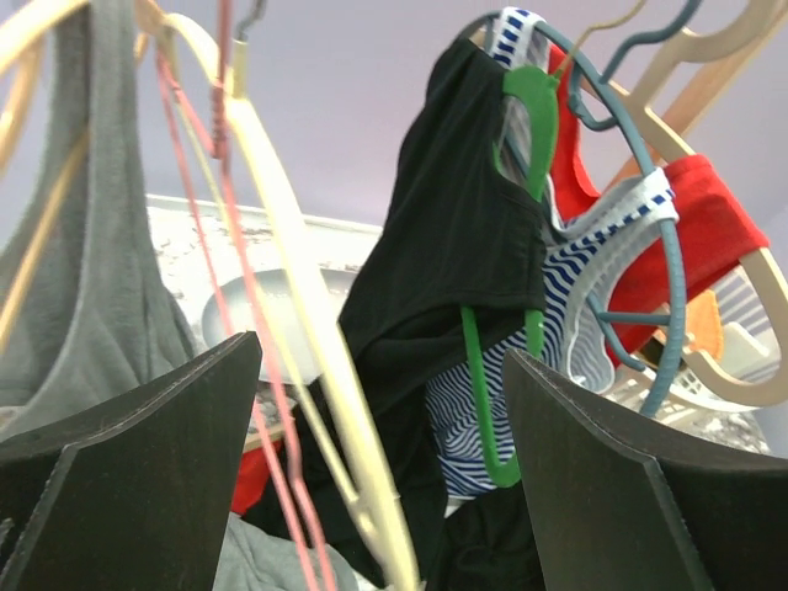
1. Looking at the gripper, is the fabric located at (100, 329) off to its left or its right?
From what I can see, left.
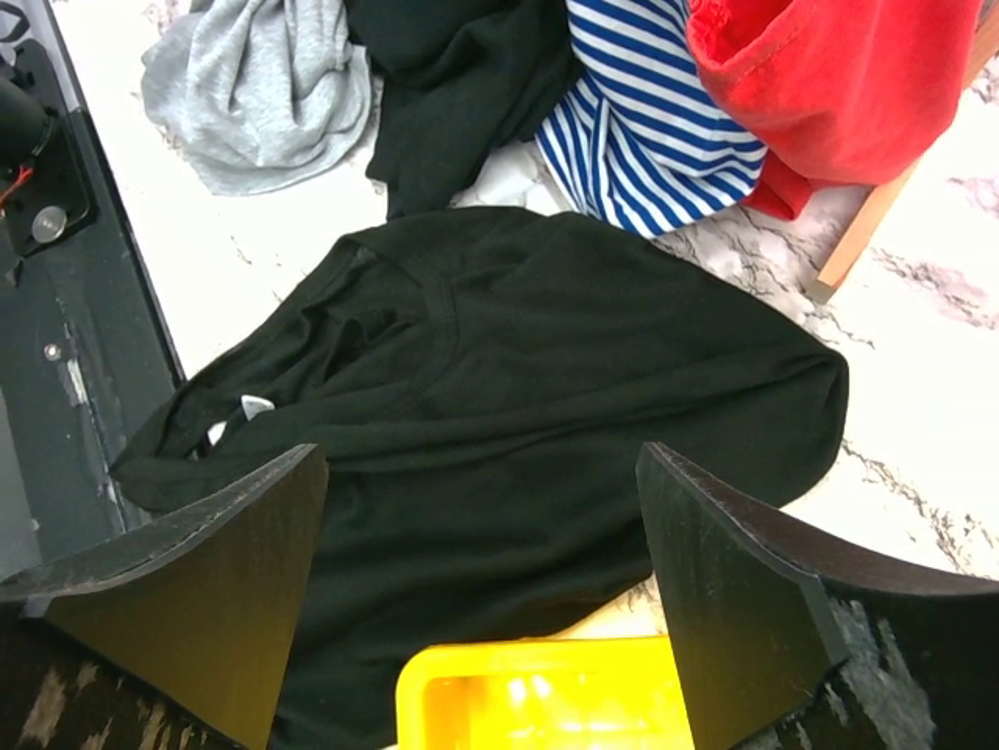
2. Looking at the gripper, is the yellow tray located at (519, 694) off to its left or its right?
From what I can see, right.
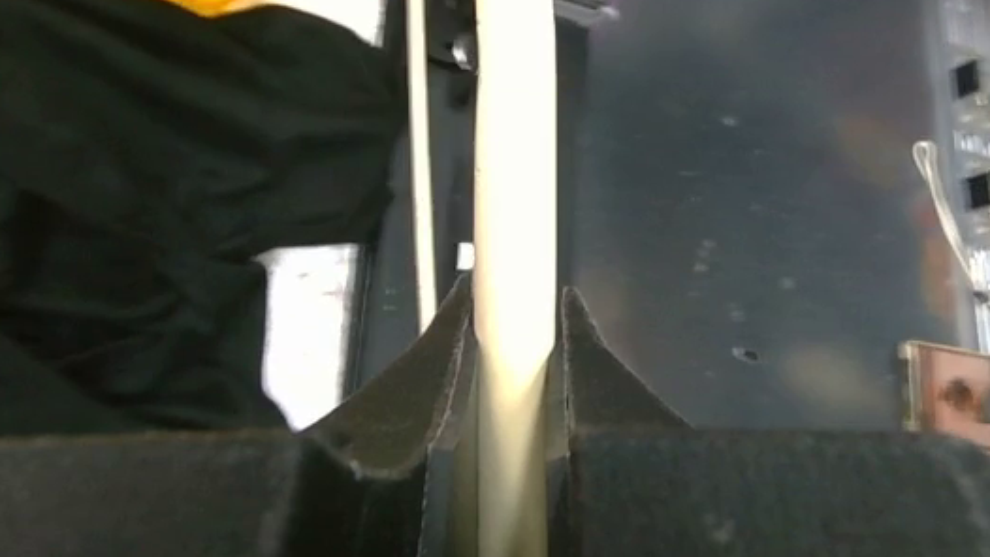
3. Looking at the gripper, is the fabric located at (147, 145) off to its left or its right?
From what I can see, left.
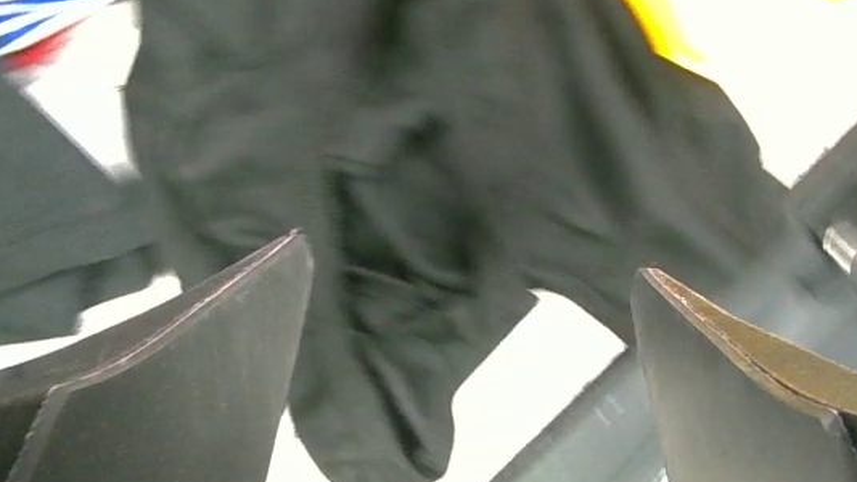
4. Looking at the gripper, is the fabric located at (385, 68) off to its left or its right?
From what I can see, left.
